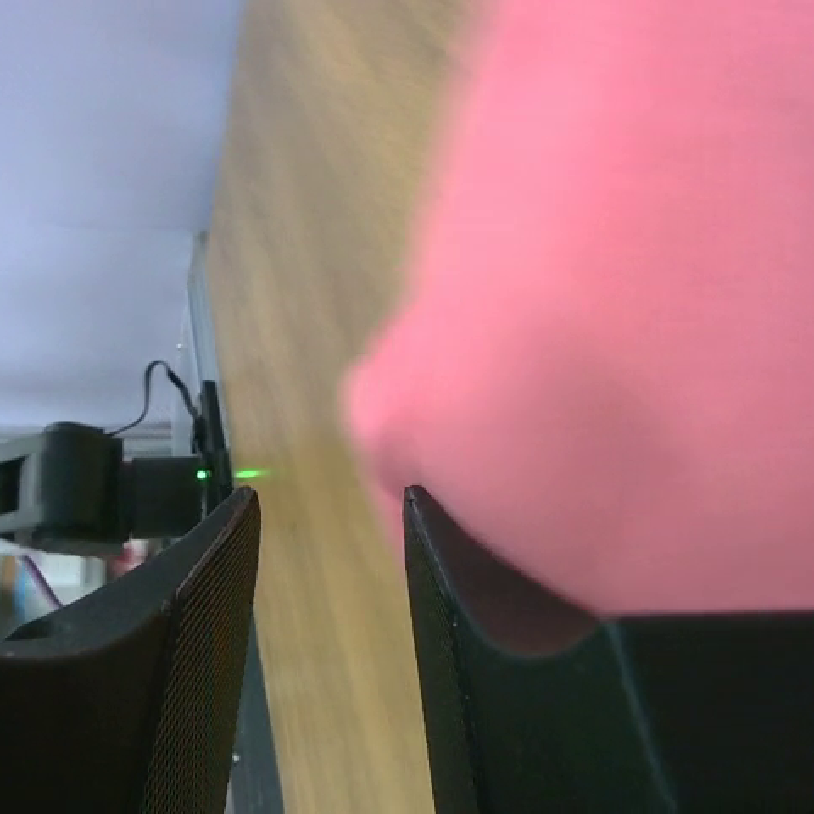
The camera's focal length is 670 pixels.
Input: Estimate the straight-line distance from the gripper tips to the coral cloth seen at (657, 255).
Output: approx. 8 centimetres
